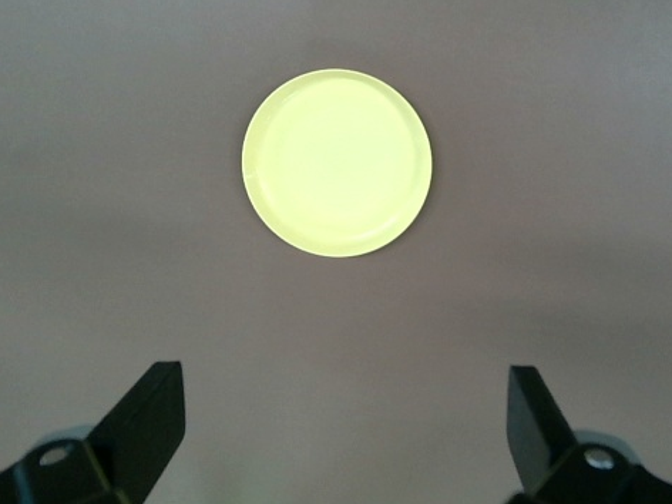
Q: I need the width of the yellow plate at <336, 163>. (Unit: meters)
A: 0.188 m
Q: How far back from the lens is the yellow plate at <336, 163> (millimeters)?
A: 550 mm
